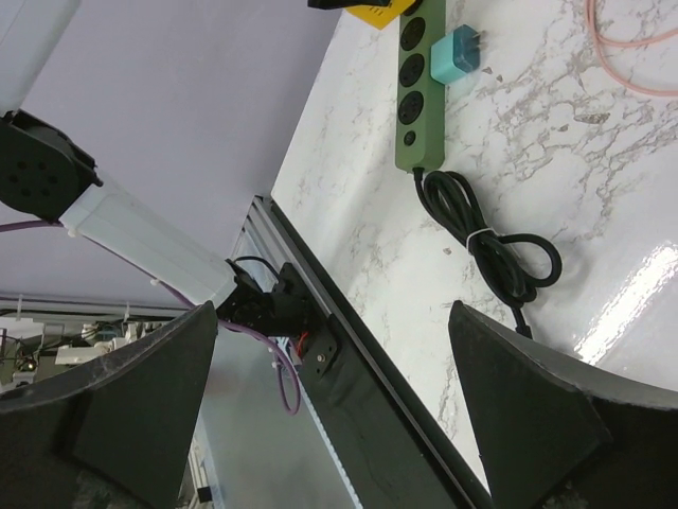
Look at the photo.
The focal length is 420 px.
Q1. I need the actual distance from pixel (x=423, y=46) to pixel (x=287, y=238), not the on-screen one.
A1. 37.4 cm.

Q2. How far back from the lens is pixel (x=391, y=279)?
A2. 48.2 cm.

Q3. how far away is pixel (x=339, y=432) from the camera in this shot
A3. 51.3 cm.

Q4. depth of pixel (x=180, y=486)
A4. 11.7 cm.

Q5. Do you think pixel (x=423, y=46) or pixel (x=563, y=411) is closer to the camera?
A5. Pixel (x=563, y=411).

